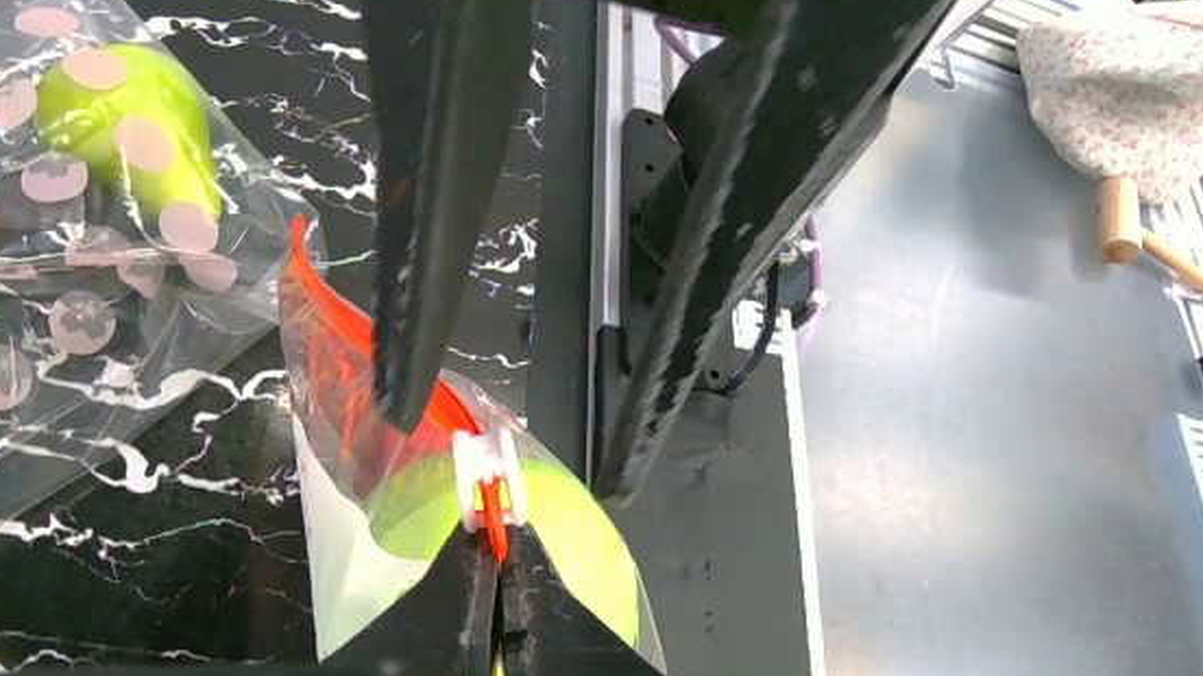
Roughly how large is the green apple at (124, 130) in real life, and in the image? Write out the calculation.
Physical size ≈ 7.0 cm
Edge pixels: (40, 130), (208, 130)
Size in the image = 208 − 40 = 168 px
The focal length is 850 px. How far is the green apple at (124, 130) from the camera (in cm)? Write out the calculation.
Distance = focal length × physical size / size in the image = 850 × 7.0 / 168 = 35.4 cm
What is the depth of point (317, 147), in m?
0.48
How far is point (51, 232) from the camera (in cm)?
34.4
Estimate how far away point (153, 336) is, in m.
0.38
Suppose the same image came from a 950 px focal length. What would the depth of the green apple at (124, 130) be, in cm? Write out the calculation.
Distance = focal length × physical size / size in the image = 950 × 7.0 / 168 = 39.6 cm
